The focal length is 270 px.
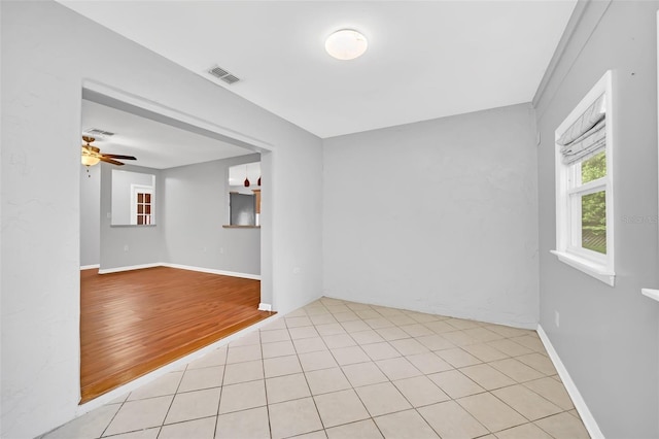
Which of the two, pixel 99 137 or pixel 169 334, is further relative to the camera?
pixel 99 137

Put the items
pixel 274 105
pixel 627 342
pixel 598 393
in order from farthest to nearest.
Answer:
pixel 274 105
pixel 598 393
pixel 627 342

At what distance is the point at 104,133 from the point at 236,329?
3697mm

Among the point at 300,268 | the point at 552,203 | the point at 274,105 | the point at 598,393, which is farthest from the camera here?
the point at 300,268

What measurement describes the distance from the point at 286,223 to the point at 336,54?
2063 millimetres

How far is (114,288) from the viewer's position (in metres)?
4.49

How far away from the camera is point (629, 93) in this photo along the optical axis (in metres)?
1.16

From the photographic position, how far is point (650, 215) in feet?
3.42

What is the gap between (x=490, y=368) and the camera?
2.18 meters

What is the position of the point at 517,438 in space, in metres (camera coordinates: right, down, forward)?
(1.04, 1.21, 1.47)

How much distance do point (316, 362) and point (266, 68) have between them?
2.56 meters

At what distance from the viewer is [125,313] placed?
3258 millimetres

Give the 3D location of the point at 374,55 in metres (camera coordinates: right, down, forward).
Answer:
(0.35, -1.29, 2.10)

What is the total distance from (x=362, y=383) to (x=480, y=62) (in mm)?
2717

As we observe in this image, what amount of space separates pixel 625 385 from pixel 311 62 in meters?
2.71

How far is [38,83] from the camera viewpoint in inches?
58.0

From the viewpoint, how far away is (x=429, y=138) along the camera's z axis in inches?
135

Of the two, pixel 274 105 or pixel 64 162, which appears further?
pixel 274 105

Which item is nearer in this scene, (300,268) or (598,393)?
(598,393)

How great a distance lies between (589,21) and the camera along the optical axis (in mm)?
1521

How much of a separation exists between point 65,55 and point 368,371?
295 centimetres

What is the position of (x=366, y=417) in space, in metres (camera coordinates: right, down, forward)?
(0.23, 1.22, 1.65)

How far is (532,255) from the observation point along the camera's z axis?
9.48 ft
